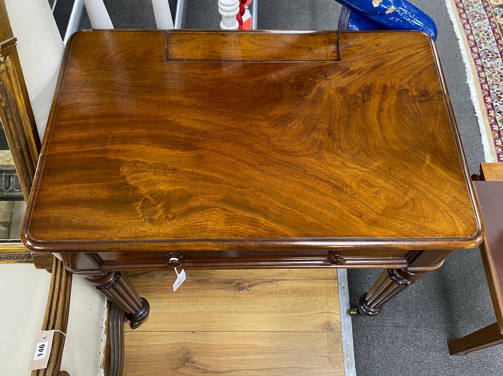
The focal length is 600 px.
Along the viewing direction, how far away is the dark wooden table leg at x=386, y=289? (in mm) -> 1386 millimetres
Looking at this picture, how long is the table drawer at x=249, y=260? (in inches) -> 23.8 inches
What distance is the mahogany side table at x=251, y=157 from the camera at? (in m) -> 1.143 metres
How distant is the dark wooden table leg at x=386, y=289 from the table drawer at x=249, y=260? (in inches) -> 14.7 inches
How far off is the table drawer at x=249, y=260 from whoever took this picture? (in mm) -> 1208 millimetres
